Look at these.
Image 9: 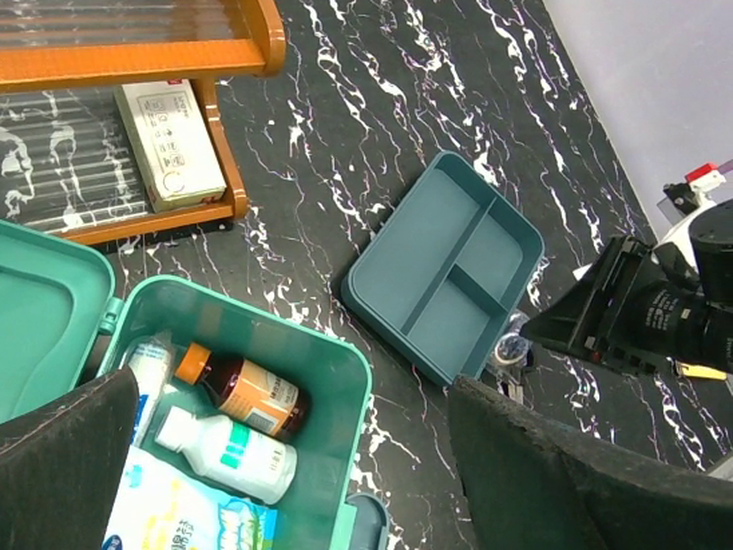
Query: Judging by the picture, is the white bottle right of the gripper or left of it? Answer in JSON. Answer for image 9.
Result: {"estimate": "left"}
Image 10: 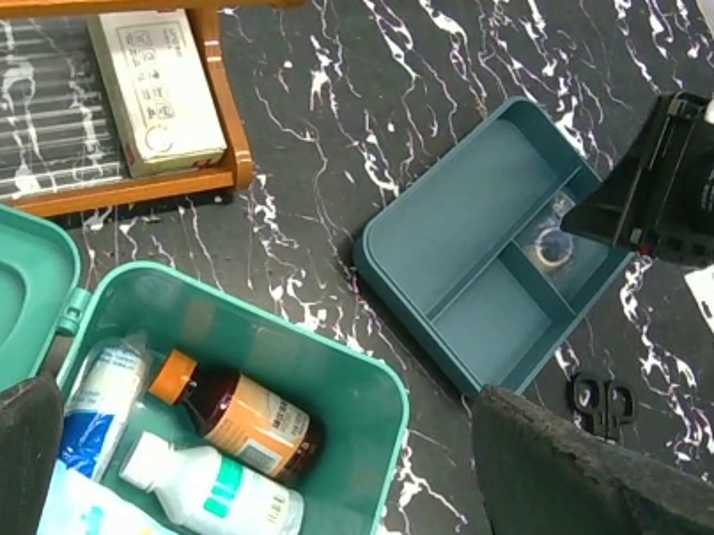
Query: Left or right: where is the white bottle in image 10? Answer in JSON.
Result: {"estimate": "left"}
